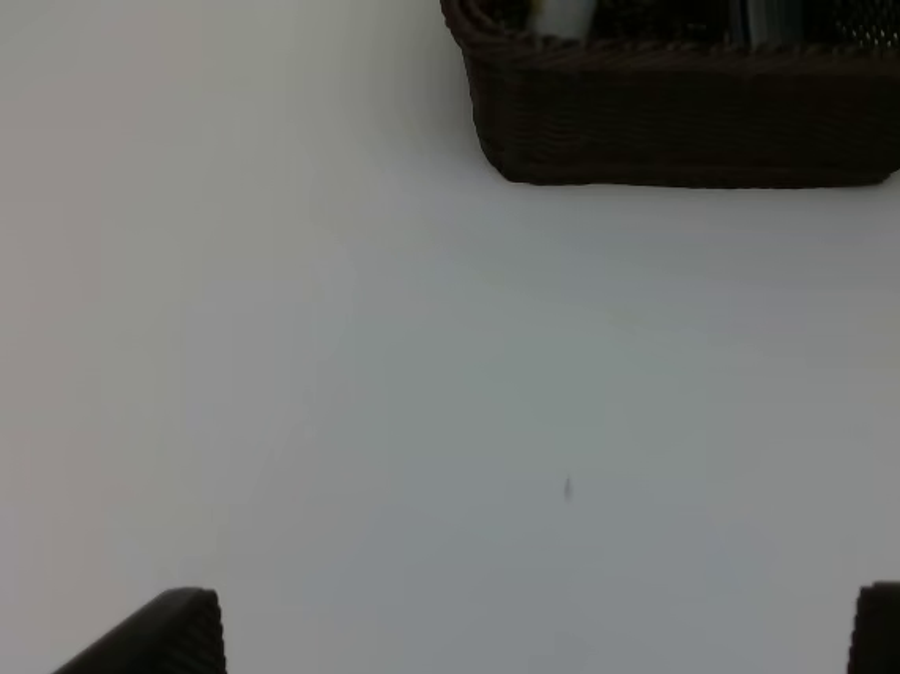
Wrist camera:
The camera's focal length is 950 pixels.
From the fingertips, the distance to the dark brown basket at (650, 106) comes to 0.387 metres.
